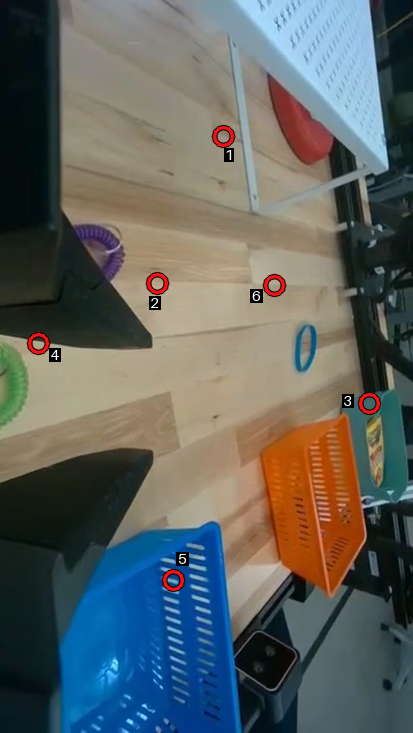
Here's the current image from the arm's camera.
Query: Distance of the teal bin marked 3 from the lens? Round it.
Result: 0.52 meters.
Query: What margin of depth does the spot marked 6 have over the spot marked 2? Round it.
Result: 0.14 meters.
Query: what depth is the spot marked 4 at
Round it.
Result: 0.22 meters.
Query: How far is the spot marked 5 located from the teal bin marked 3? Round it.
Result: 0.38 meters.
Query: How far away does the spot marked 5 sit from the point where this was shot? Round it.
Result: 0.25 meters.
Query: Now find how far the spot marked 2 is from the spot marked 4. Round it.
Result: 0.11 meters.
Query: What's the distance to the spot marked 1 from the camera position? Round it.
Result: 0.38 meters.
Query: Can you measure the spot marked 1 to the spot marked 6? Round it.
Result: 0.16 meters.
